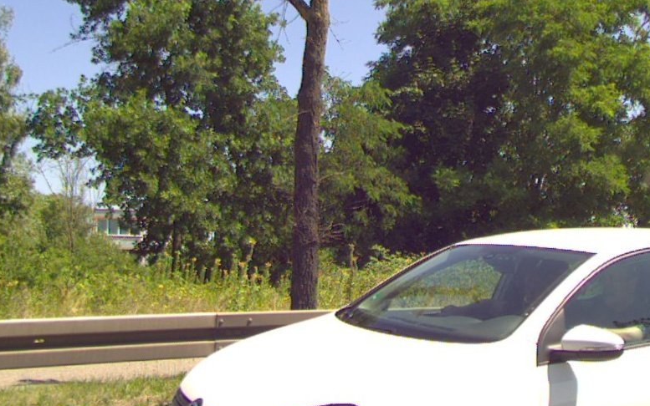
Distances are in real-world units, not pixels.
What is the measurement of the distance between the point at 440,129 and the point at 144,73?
8.71m

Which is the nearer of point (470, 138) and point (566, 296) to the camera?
point (566, 296)

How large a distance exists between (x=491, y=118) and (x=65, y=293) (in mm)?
16738

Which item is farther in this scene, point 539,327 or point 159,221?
point 159,221

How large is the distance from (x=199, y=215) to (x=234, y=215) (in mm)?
3974

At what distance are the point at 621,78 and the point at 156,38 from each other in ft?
45.5

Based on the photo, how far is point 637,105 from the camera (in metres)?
27.1

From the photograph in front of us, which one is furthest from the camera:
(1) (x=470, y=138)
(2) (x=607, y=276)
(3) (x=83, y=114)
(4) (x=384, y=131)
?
(4) (x=384, y=131)

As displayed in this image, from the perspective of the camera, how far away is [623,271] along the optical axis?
5.13 m

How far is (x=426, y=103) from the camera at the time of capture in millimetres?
25178

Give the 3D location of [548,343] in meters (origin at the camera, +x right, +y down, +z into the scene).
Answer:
(1.03, 0.62, 3.71)

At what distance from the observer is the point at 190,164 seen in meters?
19.5

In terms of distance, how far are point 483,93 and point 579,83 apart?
3.40 meters

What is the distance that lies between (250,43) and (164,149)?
377 cm

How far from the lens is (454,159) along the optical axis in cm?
2493

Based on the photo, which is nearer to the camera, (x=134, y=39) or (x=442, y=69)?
(x=134, y=39)

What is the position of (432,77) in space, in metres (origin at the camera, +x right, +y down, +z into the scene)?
(3.26, -3.66, 24.94)

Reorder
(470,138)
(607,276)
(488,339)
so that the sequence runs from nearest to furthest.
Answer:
(488,339) → (607,276) → (470,138)

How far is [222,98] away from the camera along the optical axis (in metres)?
20.9

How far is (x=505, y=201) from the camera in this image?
898 inches

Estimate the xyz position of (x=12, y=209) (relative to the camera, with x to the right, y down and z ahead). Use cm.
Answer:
(-906, 19, 2437)

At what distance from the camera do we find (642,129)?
2381cm

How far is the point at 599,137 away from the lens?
23.3 meters
